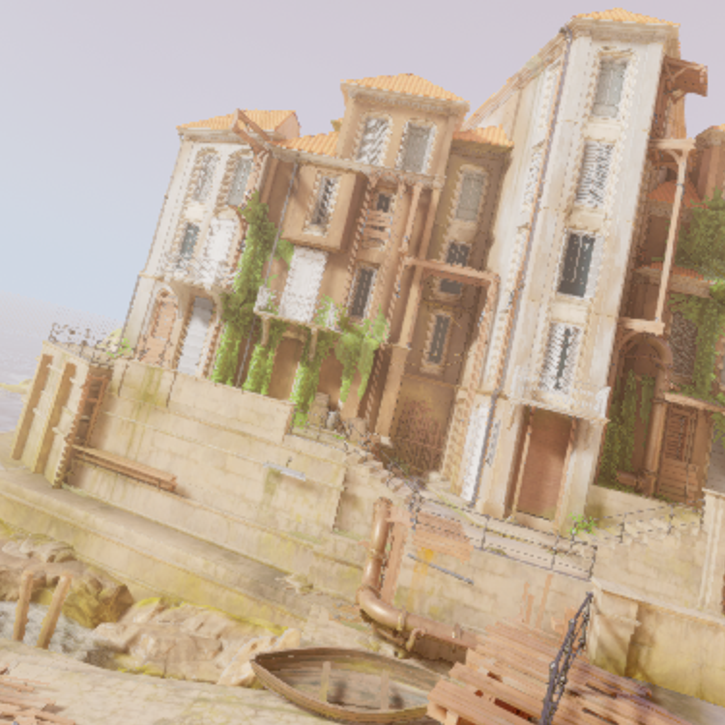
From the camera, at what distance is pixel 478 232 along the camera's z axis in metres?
31.1

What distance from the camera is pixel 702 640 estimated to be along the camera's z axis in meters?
10.9

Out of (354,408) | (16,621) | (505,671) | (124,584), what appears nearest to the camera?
(505,671)

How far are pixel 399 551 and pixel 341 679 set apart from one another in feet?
12.4

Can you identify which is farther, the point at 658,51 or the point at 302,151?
the point at 302,151

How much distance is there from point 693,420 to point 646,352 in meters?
3.24

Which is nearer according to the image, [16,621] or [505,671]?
[505,671]

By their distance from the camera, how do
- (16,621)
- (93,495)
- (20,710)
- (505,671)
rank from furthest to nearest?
(93,495) > (16,621) > (20,710) > (505,671)

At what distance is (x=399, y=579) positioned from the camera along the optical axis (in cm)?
1961

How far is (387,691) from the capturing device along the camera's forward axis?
58.0ft

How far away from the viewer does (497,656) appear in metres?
9.75

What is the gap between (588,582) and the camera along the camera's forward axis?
764 inches

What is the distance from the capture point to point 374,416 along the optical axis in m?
29.5

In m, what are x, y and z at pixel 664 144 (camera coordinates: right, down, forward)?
(12.11, -8.98, 25.33)

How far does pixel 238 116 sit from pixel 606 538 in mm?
22302

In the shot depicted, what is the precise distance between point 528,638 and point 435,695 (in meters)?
3.42

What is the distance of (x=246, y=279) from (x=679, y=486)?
20359 millimetres

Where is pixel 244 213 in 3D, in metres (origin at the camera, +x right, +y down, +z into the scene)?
(-5.77, -7.33, 28.99)

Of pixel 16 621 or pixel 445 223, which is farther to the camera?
pixel 445 223

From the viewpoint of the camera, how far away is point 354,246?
29572 mm

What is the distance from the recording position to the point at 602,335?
2496cm

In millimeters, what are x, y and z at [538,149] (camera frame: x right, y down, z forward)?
(8003, -9879, 28162)

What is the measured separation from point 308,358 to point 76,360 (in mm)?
10503
